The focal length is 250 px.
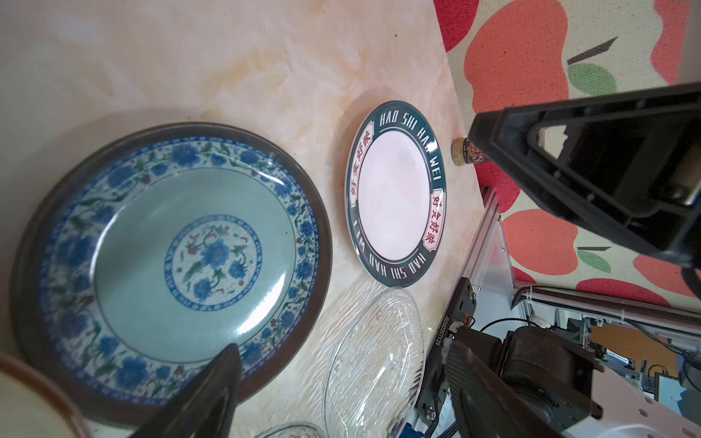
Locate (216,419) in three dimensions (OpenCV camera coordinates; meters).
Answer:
(-0.042, 0.063, 0.080)

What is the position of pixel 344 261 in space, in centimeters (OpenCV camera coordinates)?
(-0.1, 4.0, 22.5)

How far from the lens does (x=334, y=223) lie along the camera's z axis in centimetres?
21.6

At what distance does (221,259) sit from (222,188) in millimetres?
41

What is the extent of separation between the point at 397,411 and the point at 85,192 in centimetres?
33.3

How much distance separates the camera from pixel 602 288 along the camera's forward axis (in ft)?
1.698

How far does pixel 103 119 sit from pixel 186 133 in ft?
0.113

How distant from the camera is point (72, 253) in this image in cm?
10.2

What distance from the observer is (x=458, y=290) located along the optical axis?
39.0 centimetres

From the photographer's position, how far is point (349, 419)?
231 mm

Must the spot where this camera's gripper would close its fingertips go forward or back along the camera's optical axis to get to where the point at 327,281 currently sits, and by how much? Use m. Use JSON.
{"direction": "forward", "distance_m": 0.094}

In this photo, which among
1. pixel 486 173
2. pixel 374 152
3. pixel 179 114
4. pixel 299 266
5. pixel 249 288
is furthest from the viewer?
pixel 486 173

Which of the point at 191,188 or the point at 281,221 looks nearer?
the point at 191,188

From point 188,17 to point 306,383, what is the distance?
247 mm

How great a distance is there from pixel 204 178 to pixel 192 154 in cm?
1.3

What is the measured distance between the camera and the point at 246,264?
0.526 feet

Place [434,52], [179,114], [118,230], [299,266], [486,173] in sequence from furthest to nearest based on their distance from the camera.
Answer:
[486,173] → [434,52] → [299,266] → [179,114] → [118,230]

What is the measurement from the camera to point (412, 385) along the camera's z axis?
30.3 centimetres

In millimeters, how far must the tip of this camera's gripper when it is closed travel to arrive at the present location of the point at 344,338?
141

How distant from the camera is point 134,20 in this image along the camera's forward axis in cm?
12.3

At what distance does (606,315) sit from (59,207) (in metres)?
0.810

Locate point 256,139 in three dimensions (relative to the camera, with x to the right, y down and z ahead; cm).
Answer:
(-5.5, -4.3, 15.0)

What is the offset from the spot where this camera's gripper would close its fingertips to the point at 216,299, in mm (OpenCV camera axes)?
(-79, -3, 54)

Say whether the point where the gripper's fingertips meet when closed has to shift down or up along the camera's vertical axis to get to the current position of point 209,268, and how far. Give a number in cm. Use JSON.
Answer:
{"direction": "up", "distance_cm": 2.1}

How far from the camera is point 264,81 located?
0.170 meters

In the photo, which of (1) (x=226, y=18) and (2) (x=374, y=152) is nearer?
(1) (x=226, y=18)

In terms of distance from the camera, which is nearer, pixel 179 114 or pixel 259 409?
pixel 179 114
